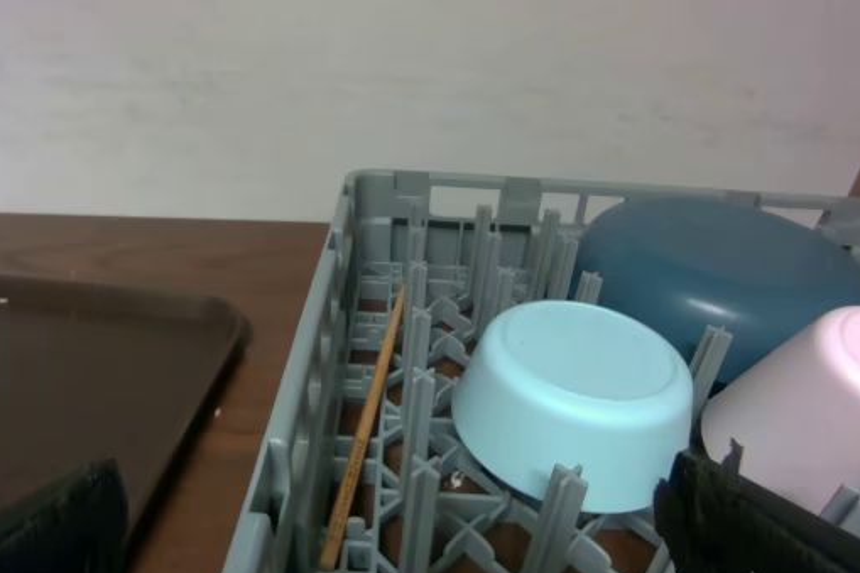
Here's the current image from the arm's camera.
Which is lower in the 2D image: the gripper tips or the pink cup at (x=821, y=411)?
the gripper tips
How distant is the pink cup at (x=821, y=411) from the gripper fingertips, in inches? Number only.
8.6
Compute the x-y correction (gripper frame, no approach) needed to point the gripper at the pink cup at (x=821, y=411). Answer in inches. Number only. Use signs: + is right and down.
7.0, 2.4
